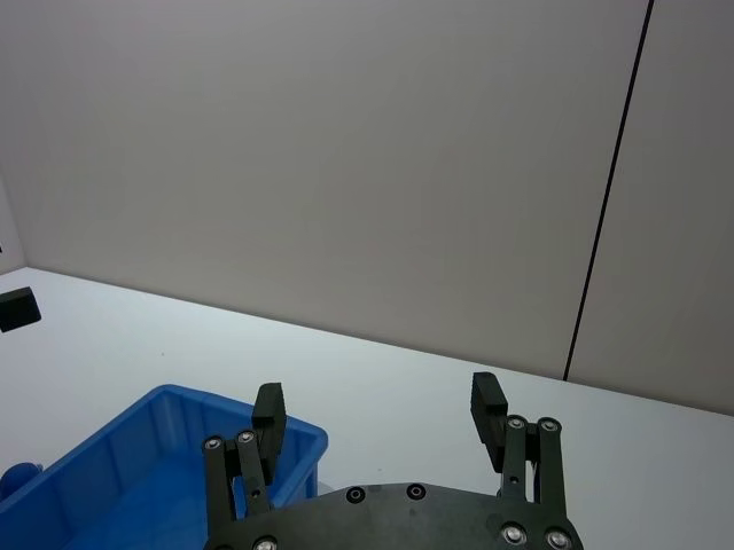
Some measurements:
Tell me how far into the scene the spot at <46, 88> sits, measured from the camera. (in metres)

Around 0.711 metres.

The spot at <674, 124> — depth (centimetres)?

Around 42.9 centimetres.

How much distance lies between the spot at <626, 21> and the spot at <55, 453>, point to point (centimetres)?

Around 68.4 centimetres.

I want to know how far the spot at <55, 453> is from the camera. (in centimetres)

Around 43.9 centimetres.

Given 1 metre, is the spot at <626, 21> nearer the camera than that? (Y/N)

Y.

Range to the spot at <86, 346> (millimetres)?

Around 610 millimetres.

